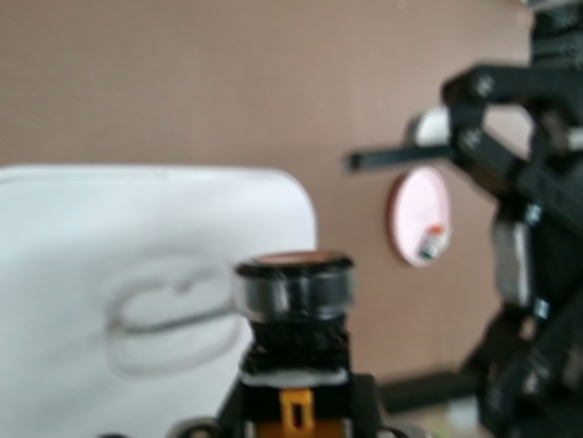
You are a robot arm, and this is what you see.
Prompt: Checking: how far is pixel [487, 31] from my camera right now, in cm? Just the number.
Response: 108.4

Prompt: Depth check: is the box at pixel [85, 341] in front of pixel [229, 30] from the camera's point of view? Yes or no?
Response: Yes

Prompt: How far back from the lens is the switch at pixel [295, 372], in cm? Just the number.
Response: 12.2

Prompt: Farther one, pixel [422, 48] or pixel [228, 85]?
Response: pixel [422, 48]

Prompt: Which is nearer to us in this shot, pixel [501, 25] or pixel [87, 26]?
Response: pixel [87, 26]

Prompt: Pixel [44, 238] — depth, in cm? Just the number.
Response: 33.3

